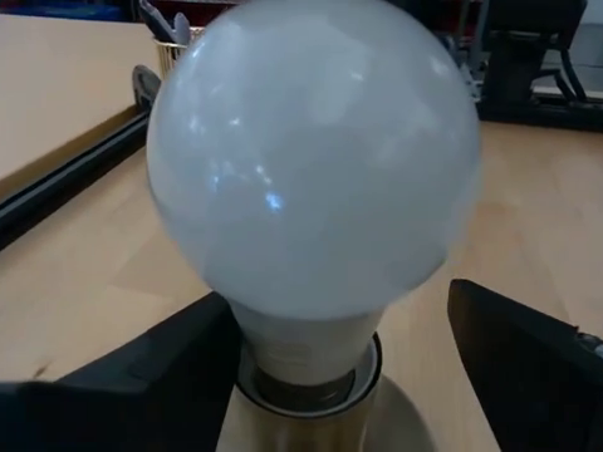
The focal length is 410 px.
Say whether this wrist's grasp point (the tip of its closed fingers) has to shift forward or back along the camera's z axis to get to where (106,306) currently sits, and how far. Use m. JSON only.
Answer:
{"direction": "forward", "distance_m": 0.114}

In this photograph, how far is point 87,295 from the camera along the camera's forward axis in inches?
9.06

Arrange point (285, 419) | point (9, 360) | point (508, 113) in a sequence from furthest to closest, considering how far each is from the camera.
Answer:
point (508, 113), point (9, 360), point (285, 419)

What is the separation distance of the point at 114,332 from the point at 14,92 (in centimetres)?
46.9

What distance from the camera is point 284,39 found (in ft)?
0.203

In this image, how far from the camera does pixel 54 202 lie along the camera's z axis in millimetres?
303

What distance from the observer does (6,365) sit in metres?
0.191

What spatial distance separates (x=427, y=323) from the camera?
21.6cm

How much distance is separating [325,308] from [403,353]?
151 millimetres

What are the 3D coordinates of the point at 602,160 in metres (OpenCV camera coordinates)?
(0.298, -0.065, 0.392)

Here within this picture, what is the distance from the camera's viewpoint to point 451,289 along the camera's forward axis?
0.349ft

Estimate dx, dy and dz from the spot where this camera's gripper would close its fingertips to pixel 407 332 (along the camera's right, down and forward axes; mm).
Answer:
(43, 36, 102)

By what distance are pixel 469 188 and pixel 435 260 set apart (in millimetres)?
13

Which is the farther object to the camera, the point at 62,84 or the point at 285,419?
the point at 62,84

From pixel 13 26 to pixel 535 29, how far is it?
1.023 meters

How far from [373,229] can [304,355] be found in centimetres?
3.7

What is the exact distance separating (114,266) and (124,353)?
0.203 m

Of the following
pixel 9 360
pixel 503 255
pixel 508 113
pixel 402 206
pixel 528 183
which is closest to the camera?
pixel 402 206

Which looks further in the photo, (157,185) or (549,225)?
(549,225)

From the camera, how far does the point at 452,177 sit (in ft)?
0.207

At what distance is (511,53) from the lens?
439 millimetres

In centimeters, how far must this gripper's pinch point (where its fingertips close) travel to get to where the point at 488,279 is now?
17.1

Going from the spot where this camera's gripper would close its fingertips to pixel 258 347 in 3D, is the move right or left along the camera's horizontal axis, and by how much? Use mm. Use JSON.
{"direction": "left", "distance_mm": 22}

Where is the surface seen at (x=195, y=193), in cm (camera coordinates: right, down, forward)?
(-1.6, -0.5, 6.3)

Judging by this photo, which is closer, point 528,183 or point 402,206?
point 402,206

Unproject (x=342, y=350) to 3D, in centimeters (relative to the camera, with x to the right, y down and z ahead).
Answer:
(0.9, 2.6, 8.5)

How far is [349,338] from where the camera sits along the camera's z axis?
0.263ft
